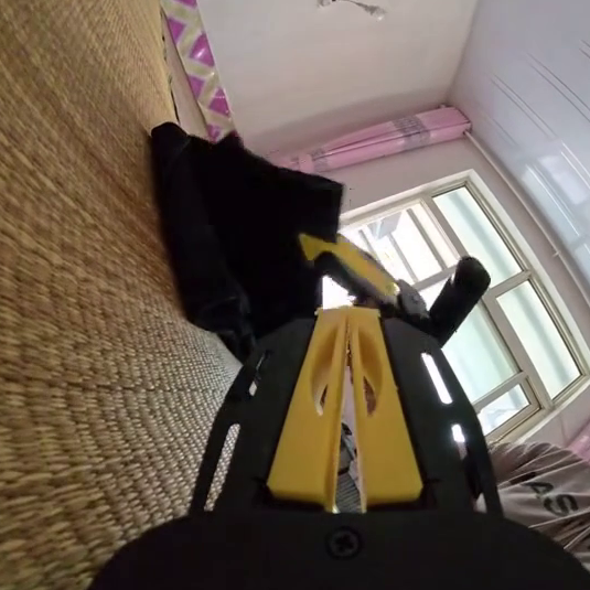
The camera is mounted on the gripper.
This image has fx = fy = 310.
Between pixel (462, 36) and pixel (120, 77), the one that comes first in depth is pixel (120, 77).
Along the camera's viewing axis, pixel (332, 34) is 164 cm out.
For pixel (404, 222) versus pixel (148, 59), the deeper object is pixel (404, 222).
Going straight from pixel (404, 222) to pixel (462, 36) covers 172 cm.
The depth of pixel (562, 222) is 176 cm.
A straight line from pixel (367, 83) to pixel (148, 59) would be 224 cm long.
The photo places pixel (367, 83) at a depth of 209 cm.
